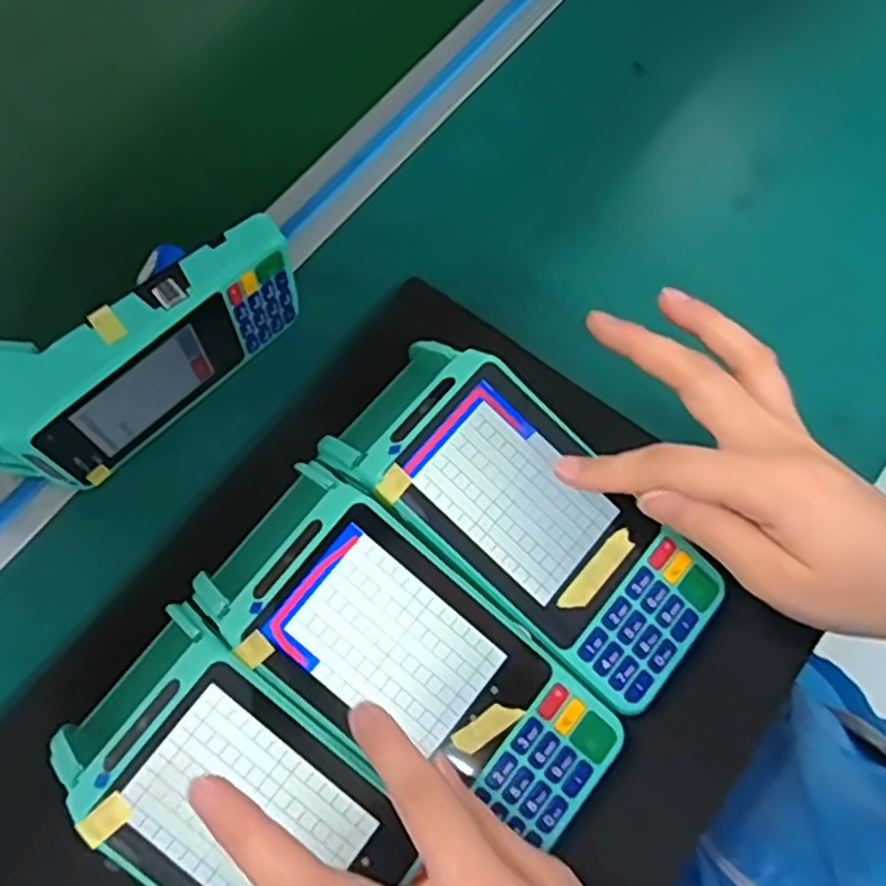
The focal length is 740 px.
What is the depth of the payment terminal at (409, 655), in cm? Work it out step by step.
Edges: (251, 529), (575, 815)
Actual span ≈ 17.0 cm
Apparent span = sqrt((575 - 251)^2 + (815 - 529)^2) = 432 px
Depth = focal length * actual span / apparent span = 740 * 17.0 / 432 = 29.1 cm
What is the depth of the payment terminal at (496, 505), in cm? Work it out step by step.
Edges: (382, 389), (690, 650)
Actual span ≈ 16.8 cm
Apparent span = sqrt((690 - 382)^2 + (650 - 389)^2) = 404 px
Depth = focal length * actual span / apparent span = 740 * 16.8 / 404 = 30.8 cm
